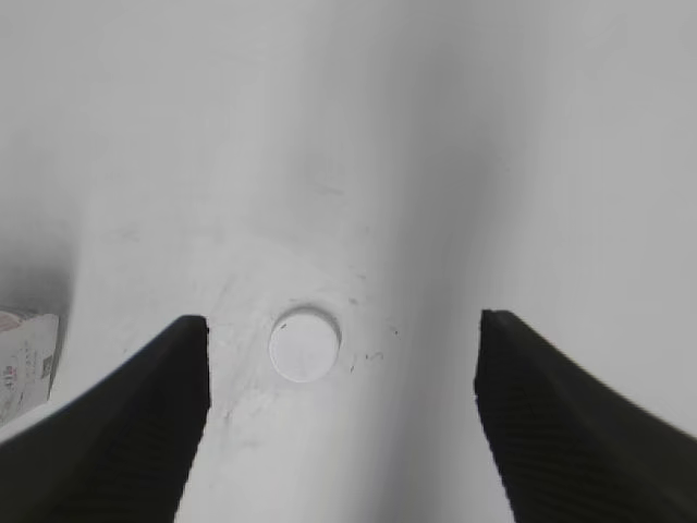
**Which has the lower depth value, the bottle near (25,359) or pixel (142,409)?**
Pixel (142,409).

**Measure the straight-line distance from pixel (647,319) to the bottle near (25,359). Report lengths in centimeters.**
33.2 cm.

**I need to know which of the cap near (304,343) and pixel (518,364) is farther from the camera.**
The cap near (304,343).

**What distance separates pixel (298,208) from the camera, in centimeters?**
29.7 cm.

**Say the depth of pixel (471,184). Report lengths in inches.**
11.7 in.

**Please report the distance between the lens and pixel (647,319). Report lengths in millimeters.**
307 mm.

